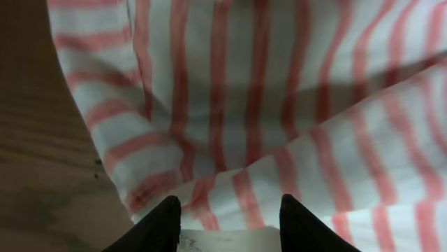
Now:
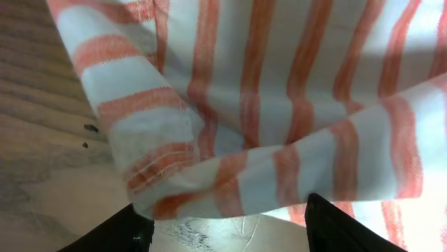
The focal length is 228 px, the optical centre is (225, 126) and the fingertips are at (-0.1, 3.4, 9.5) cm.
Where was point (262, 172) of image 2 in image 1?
[225, 191]
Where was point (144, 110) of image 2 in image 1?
[138, 151]
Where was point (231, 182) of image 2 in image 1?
[204, 199]
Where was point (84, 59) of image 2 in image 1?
[93, 117]
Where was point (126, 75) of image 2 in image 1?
[123, 126]
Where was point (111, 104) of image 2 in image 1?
[114, 149]
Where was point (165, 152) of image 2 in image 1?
[154, 180]
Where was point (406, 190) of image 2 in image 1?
[339, 197]
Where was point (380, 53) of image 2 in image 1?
[312, 90]
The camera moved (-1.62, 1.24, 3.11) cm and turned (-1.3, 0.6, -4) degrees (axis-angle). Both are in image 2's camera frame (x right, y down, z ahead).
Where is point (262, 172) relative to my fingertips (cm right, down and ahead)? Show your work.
Same point in image 1: (225, 191)
Lens distortion: small
Corrected for the turn = (225, 191) rotated by (1.3, -0.6, 4) degrees = (218, 185)
Parallax in x = 218 − 262 = -44 px
Pixels from centre = 218 − 225 = -7 px
Depth = (focal length × move right − pixels from centre × move ahead) / parallax = (228 × (-1.62) − (-7) × 3.11) / (-44) = (-369.36 − (-21.77)) / (-44) = -347.59 / (-44) = 7.9 cm
Right of the camera = (x − centre x) × depth / focal length = (262 − 225) × 7.9 / 228 = 1.3 cm
Down from the camera = (y − centre y) × depth / focal length = (172 − 126) × 7.9 / 228 = 1.6 cm
Offset = (right, down, depth) − fingertips = (1.3, 1.6, 7.9) − (-0.1, 3.4, 9.5) = (1.4, -1.8, -1.6) cm
Between the fingers? no
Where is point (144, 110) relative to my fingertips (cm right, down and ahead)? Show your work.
Same point in image 1: (138, 151)
Lens distortion: small
Corrected for the turn = (138, 151) rotated by (1.3, -0.6, 4) degrees = (134, 140)
Parallax in y = 140 − 110 = 30 px
Pixels from centre = 140 − 126 = 14 px
Depth = (focal length × move down − pixels from centre × move ahead) / parallax = (228 × 1.24 − 14 × 3.11) / 30 = (282.72 − 43.54) / 30 = 239.18 / 30 = 8.0 cm
Right of the camera = (x − centre x) × depth / focal length = (144 − 225) × 8.0 / 228 = -2.8 cm
Down from the camera = (y − centre y) × depth / focal length = (110 − 126) × 8.0 / 228 = -0.6 cm
Offset = (right, down, depth) − fingertips = (-2.8, -0.6, 8.0) − (-0.1, 3.4, 9.5) = (-2.7, -4.0, -1.5) cm
Between the fingers? no
